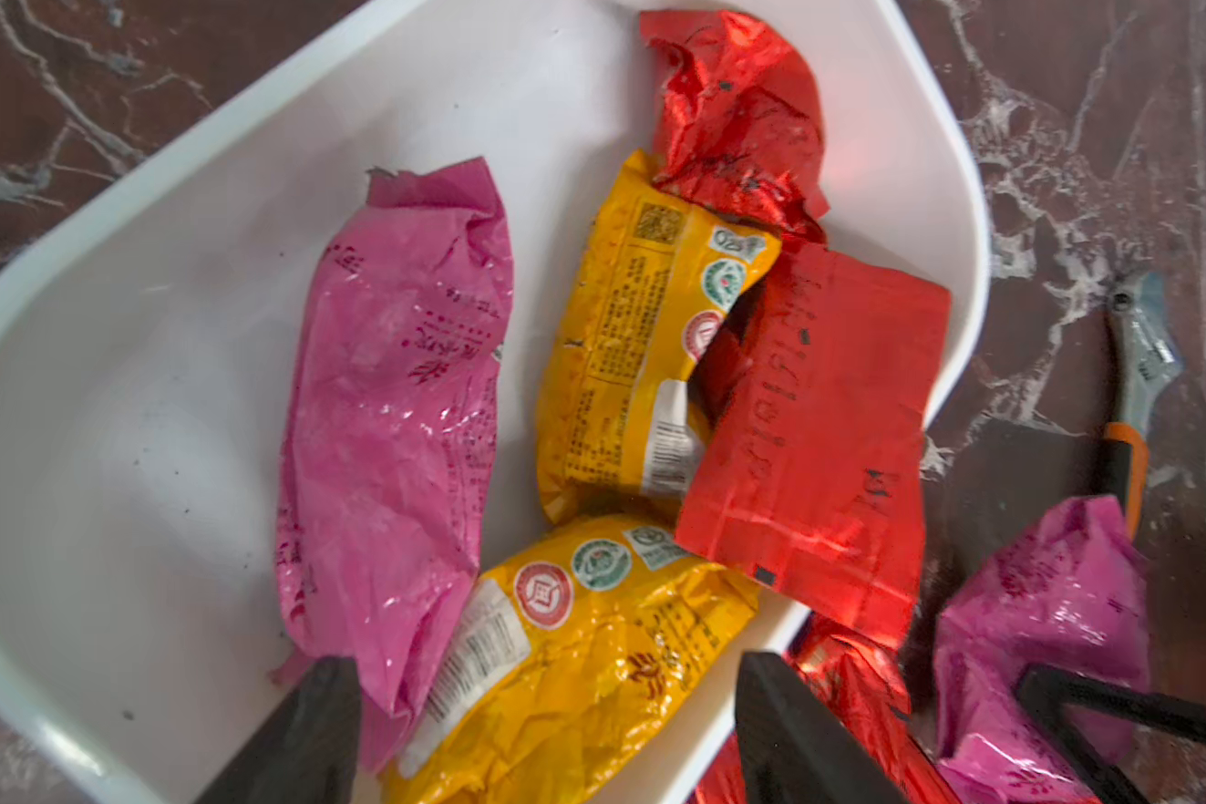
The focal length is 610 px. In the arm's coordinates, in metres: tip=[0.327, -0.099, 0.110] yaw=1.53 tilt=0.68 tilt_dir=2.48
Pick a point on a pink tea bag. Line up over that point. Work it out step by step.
Pink tea bag: at (395, 405)
Spot straight below the gripper: (462, 589)
Gap right in the picture ≈ -0.015 m
Gap up in the picture ≈ 0.038 m
Picture right, in the arm's axes = (cos(yaw), sin(yaw)) = (cos(1.53), sin(1.53)) = (0.041, 0.999)
Picture up, in the arm's axes = (-sin(yaw), cos(yaw)) = (-0.999, 0.041)
Move = gap right × picture right + gap up × picture up = -0.015 × (0.041, 0.999) + 0.038 × (-0.999, 0.041) = (-0.039, -0.013) m
Goal = tip + move = (0.327, -0.099) + (-0.039, -0.013) = (0.288, -0.112) m
Distance to move = √((-0.039)² + (-0.013)²) = 0.041 m
Lined up before moving (within 0.02 m)? 0.041 ≥ 0.02, so no
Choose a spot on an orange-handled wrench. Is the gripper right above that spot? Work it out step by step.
Orange-handled wrench: at (1128, 441)
Spot straight below the gripper: (462, 589)
Gap right in the picture ≈ 0.357 m
Gap up in the picture ≈ 0.013 m
Picture right, in the arm's axes = (cos(yaw), sin(yaw)) = (cos(1.53), sin(1.53)) = (0.041, 0.999)
Picture up, in the arm's axes = (-sin(yaw), cos(yaw)) = (-0.999, 0.041)
Move = gap right × picture right + gap up × picture up = 0.357 × (0.041, 0.999) + 0.013 × (-0.999, 0.041) = (0.002, 0.357) m
Goal = tip + move = (0.327, -0.099) + (0.002, 0.357) = (0.329, 0.258) m
Distance to move = √(0.002² + 0.357²) = 0.357 m
Lined up (within 0.02 m)? 0.357 ≥ 0.02, so no
